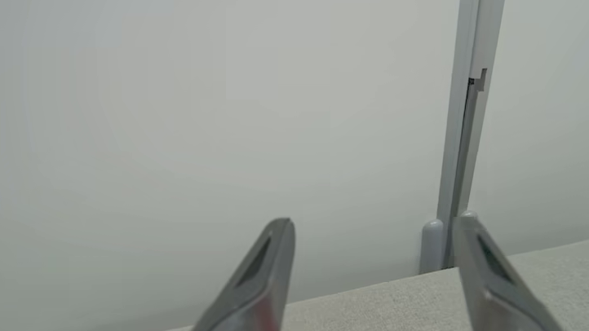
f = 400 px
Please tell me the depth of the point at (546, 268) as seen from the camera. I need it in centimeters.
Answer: about 39.6 centimeters
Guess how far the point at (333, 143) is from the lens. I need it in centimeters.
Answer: about 57.6 centimeters
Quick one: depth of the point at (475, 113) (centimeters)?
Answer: about 59.4 centimeters
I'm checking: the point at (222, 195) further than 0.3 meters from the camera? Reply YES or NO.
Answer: YES
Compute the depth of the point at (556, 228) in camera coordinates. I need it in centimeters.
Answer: about 74.0 centimeters
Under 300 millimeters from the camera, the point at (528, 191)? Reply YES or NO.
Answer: NO
